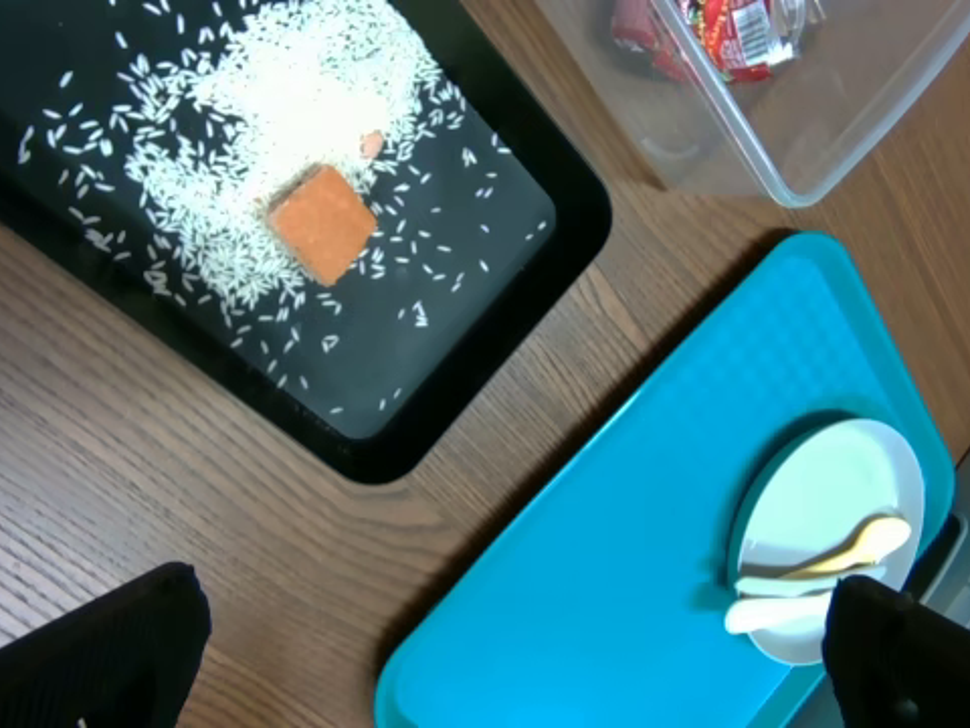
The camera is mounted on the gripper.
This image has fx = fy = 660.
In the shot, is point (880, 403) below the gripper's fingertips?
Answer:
No.
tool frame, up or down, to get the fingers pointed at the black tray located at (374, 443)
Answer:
You'd move down.
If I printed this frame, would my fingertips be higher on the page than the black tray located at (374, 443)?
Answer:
No.
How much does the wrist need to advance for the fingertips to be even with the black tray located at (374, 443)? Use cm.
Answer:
Roughly 21.3 cm ahead of the tips.
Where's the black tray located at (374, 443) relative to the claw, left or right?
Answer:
The black tray located at (374, 443)? left.
